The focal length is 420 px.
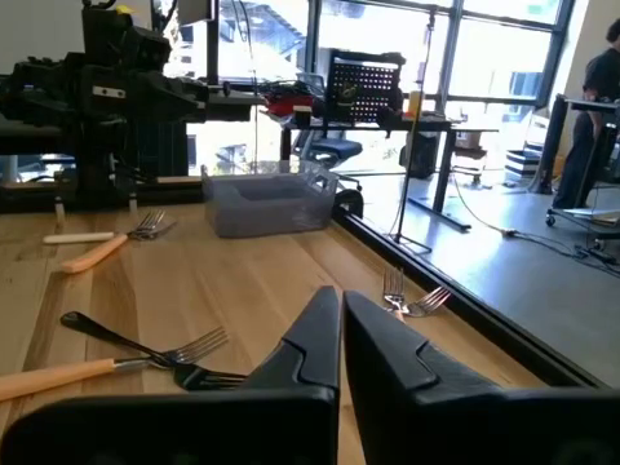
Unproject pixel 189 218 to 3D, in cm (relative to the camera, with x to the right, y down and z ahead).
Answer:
(-19.2, -2.2, 66.7)

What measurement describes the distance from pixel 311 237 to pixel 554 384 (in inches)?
14.57

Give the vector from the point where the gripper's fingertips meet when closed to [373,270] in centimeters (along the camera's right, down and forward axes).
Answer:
(7.2, 3.0, 43.6)

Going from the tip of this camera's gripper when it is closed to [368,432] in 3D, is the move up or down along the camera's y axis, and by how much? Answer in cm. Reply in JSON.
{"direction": "down", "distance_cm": 1.9}

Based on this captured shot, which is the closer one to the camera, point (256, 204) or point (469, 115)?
point (256, 204)

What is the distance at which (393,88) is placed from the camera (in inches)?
102.07

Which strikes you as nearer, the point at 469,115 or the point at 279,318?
the point at 279,318

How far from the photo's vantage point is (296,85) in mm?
2705

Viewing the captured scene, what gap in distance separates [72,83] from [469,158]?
4205 mm

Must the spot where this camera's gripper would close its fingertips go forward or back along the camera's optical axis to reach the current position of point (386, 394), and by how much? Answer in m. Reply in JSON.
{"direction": "back", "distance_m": 0.042}

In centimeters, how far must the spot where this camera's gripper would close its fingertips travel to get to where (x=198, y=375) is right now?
26.7

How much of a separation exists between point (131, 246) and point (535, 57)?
5.22 metres

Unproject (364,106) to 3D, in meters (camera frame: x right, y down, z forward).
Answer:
(0.332, -0.765, 2.552)

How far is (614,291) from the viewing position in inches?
96.60

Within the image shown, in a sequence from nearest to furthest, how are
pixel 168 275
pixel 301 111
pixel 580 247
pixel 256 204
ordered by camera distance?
1. pixel 168 275
2. pixel 256 204
3. pixel 301 111
4. pixel 580 247

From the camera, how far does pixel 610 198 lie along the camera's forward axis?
13.142 feet

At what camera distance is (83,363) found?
1.072 feet

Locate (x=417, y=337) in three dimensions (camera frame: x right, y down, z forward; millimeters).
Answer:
(20, 19, 77)

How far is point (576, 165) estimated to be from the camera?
3474 mm

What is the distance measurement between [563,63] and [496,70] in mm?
761

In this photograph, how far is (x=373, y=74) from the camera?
2.51 metres

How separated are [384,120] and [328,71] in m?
0.49

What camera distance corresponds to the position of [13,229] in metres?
0.58

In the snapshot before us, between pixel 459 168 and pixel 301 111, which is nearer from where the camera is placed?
pixel 301 111

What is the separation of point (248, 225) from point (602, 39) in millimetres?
5114

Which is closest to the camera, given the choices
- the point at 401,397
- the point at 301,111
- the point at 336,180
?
the point at 401,397

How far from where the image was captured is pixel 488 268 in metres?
2.64
